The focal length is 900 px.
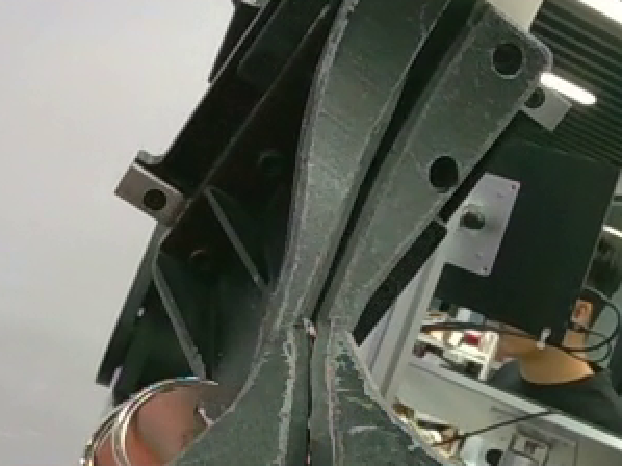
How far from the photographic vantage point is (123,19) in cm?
80.0

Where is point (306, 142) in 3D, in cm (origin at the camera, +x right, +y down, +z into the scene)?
(-0.1, -2.0, 19.5)

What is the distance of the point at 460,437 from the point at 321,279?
899mm

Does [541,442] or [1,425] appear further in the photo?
[541,442]

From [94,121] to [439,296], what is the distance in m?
0.466

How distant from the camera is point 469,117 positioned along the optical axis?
0.210 meters

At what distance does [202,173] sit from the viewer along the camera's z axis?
0.785ft

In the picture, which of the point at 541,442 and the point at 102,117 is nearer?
the point at 102,117

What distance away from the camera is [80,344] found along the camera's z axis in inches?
31.79

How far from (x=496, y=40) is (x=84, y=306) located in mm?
654

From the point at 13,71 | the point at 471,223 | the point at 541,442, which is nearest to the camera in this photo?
the point at 13,71

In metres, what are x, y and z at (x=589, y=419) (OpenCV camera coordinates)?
(0.474, 0.317, 1.519)

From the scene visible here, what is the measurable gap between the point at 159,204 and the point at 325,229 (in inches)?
2.58

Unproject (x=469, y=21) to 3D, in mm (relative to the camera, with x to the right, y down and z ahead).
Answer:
(37, -49, 210)

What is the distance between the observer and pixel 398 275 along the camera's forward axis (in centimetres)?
23.6

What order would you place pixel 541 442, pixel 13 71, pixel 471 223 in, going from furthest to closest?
1. pixel 471 223
2. pixel 541 442
3. pixel 13 71

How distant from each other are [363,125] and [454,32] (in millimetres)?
34

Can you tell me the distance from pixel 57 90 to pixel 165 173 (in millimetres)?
590

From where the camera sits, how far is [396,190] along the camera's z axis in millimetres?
199

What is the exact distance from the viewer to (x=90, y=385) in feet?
2.660

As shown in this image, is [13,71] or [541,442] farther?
[541,442]

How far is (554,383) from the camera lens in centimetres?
159.6

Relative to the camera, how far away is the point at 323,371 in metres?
0.121
